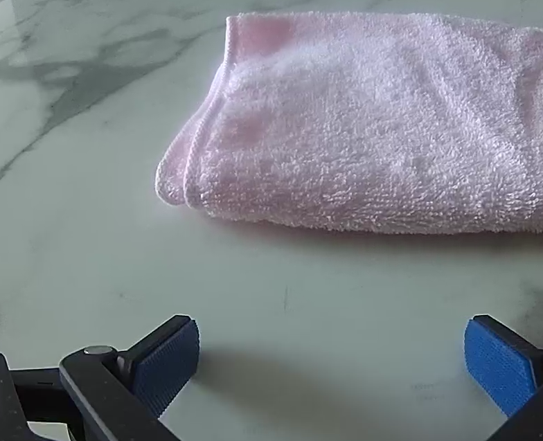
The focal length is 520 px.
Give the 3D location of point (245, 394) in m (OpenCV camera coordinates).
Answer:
(-0.009, 0.052, 0.148)

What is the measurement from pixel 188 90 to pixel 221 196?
120 mm

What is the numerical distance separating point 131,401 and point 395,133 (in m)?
0.16

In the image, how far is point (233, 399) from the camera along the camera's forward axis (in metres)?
0.15

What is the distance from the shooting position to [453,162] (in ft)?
0.60

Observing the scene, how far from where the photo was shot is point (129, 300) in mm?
177

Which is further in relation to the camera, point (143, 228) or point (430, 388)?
point (143, 228)

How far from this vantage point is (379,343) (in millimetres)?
157

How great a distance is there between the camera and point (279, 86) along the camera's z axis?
0.766 feet

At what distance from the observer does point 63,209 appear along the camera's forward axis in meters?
0.21

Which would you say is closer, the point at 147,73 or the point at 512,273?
the point at 512,273

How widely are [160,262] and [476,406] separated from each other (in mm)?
120

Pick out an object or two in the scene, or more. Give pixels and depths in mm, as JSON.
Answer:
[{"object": "folded pink towel", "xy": [476, 130], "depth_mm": 198}, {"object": "marble table", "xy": [12, 158], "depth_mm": 248}]

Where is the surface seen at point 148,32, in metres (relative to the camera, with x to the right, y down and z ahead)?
(-0.090, -0.131, 0.344)

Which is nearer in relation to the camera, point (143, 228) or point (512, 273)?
point (512, 273)

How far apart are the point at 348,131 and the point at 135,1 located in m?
0.28

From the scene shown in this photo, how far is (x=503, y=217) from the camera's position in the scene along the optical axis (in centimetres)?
16.8

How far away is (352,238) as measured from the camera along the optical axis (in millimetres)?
189
